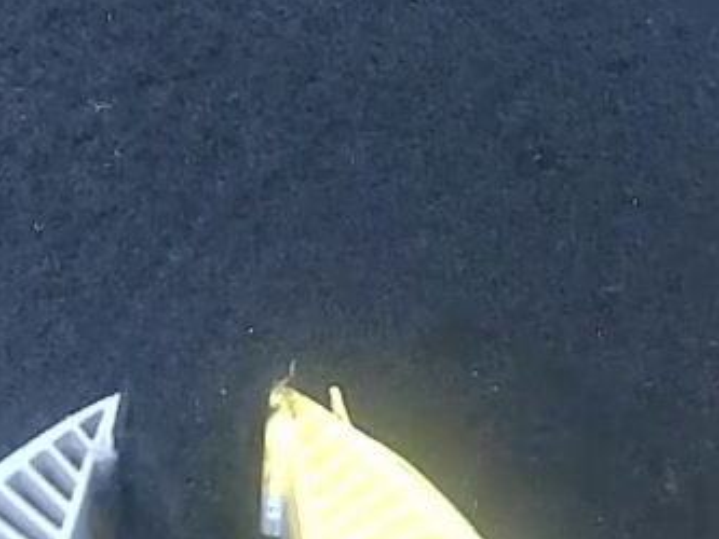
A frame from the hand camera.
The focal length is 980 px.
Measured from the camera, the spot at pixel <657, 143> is 242 millimetres away.
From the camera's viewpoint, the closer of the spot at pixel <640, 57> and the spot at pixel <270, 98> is the spot at pixel <270, 98>.
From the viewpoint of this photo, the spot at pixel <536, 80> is 238 millimetres away.
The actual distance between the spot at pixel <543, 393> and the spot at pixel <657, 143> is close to 73 millimetres.
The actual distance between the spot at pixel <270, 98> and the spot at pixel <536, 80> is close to 66 millimetres.
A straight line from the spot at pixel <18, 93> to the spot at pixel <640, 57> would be 149 millimetres long.
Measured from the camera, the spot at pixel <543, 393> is 206 millimetres away.
